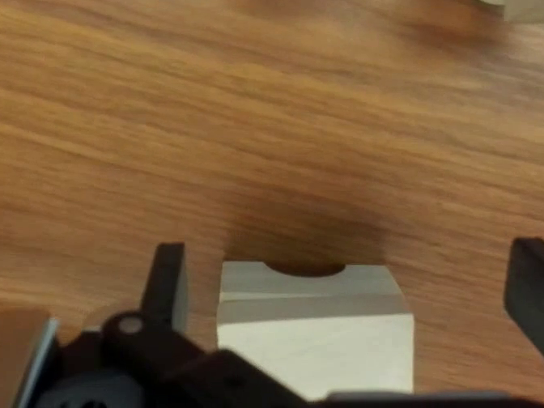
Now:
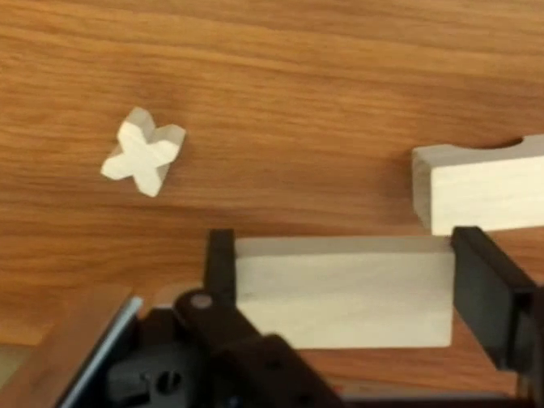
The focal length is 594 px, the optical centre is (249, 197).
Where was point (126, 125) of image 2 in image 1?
out of view
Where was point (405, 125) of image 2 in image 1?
[217, 234]
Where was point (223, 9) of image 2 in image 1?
[18, 77]
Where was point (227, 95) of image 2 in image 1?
[16, 174]
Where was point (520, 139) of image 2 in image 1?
[341, 267]
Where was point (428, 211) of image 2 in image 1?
hidden
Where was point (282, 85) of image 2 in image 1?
[79, 171]
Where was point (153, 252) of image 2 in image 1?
out of view
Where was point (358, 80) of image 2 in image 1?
[166, 178]
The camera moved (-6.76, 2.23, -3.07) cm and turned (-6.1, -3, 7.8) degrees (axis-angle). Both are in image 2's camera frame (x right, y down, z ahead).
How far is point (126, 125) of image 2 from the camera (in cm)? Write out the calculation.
Match in image 1: out of view, so can't triangulate
Estimated depth ~ 23.2 cm
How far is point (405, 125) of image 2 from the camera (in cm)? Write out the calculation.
Match in image 1: (217, 234)
Lens distortion: small
Corrected for the turn = (217, 234) rotated by (6.1, 3, -7.8) degrees = (249, 173)
Parallax in x = 249 - 405 = -156 px
Pixels from centre = 249 - 249 = 0 px
Depth = (focal length * move right - pixels from centre * move ahead) / parallax = (594 * (-6.76) - 0 * (-3.07)) / (-156) = (-4015.44 - 0) / (-156) = -4015.44 / (-156) = 25.7 cm
